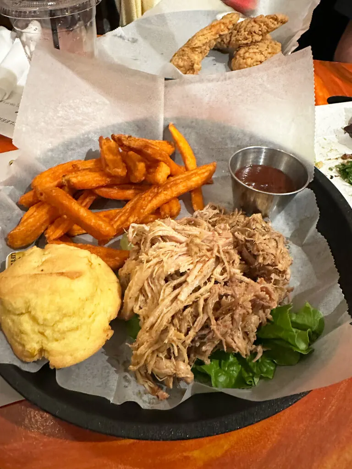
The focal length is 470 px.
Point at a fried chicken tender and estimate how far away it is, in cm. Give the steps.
Pixel: (202, 44)
Opposite edges: (177, 68), (237, 13)
Span in pixels = sqrt((237 - 177)**2 + (68 - 13)**2) = 81 px
Real span ~ 10.3 cm
Distance = focal length * real span / span in pixels = 470 * 10.3 / 81 = 59.8 cm
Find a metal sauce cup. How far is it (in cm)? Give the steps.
Pixel: (261, 197)
Opposite edges: (233, 194), (302, 163)
Span in pixels = sqrt((302 - 233)**2 + (194 - 163)**2) = 76 px
Real span ~ 6.4 cm
Distance = focal length * real span / span in pixels = 470 * 6.4 / 76 = 39.6 cm
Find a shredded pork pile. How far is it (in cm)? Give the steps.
Pixel: (200, 290)
Opposite edges: (130, 368), (262, 220)
Span in pixels = sqrt((262 - 130)**2 + (368 - 220)**2) = 198 px
Real span ~ 13.2 cm
Distance = focal length * real span / span in pixels = 470 * 13.2 / 198 = 31.3 cm
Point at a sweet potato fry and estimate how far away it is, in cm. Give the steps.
Pixel: (160, 196)
Opposite edges: (112, 225), (216, 163)
Span in pixels = sqrt((216 - 112)**2 + (225 - 163)**2) = 121 px
Real span ~ 9.8 cm
Distance = focal length * real span / span in pixels = 470 * 9.8 / 121 = 38.1 cm
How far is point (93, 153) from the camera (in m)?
0.427
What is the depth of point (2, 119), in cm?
48.2
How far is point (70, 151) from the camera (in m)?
0.417
